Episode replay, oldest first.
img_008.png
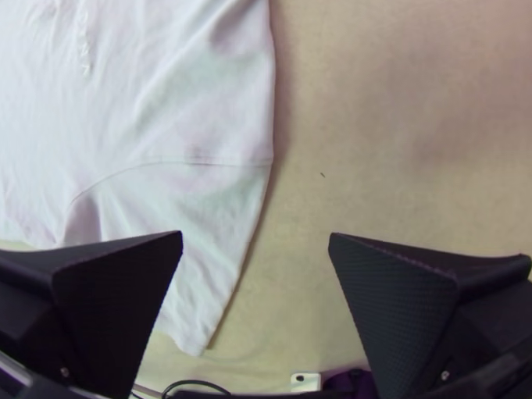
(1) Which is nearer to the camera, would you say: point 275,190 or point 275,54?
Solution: point 275,54
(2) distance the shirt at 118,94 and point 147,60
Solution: 0.033 m
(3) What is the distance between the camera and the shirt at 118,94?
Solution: 0.159 m
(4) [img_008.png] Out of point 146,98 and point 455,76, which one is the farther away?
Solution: point 146,98
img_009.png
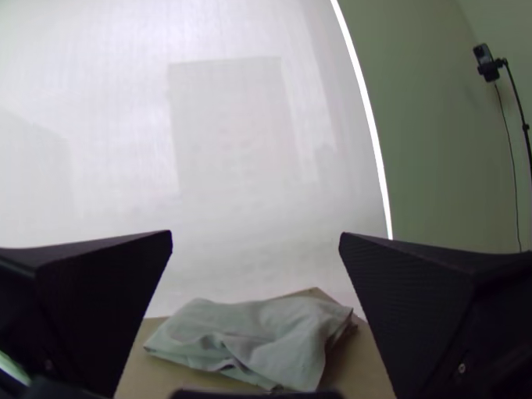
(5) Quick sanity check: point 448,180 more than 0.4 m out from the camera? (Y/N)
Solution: Y
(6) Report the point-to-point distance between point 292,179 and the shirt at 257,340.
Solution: 0.396 m
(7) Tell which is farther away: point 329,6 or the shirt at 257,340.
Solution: point 329,6
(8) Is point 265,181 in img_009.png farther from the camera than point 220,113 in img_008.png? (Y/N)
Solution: Y
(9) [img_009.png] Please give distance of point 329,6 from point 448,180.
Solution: 0.646 m
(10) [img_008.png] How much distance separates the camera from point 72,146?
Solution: 0.180 m
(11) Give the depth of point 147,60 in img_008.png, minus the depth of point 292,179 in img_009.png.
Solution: -0.492 m
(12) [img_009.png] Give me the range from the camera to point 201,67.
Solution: 0.590 m
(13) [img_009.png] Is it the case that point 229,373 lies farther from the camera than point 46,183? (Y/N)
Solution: N
